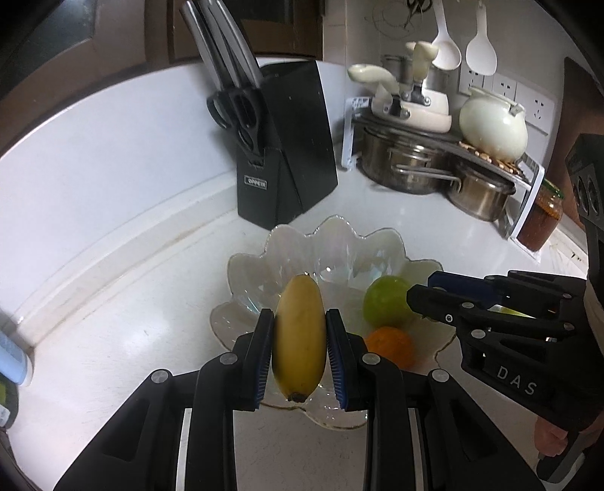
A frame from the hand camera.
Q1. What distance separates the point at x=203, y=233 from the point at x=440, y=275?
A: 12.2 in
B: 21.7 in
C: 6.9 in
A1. A

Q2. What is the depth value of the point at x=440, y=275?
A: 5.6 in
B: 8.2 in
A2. A

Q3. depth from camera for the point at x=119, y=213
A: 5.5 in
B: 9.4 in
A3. B

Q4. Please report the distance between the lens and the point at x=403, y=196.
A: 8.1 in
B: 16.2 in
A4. B

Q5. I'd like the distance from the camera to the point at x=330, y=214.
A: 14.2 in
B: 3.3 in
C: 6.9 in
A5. A

